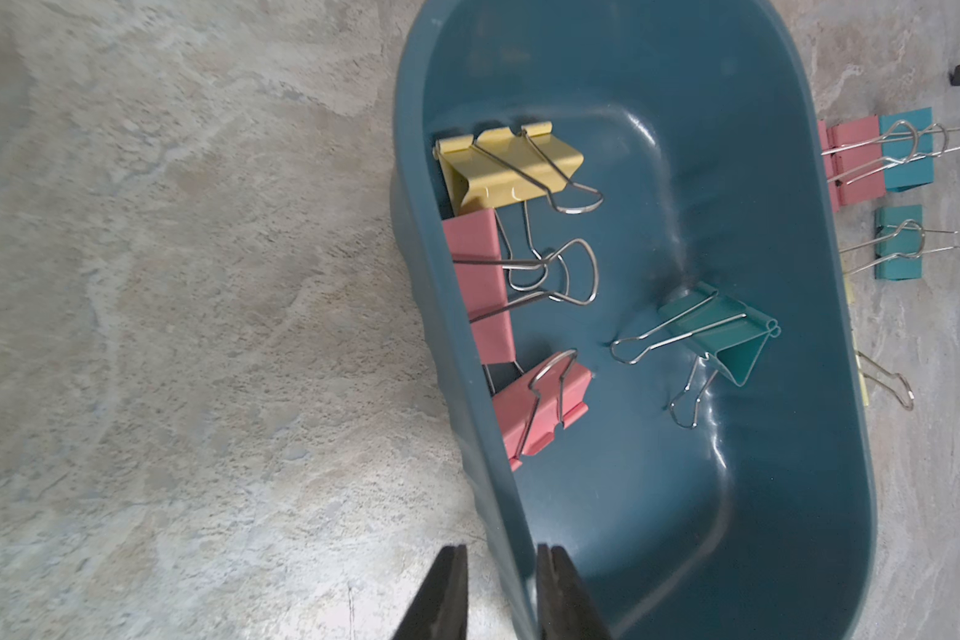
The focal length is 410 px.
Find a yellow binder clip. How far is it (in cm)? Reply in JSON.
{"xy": [503, 167], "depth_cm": 15.9}
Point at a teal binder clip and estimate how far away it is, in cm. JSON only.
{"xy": [720, 327], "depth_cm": 19.2}
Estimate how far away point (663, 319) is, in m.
0.211
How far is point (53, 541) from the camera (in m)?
0.110
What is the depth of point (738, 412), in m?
0.220
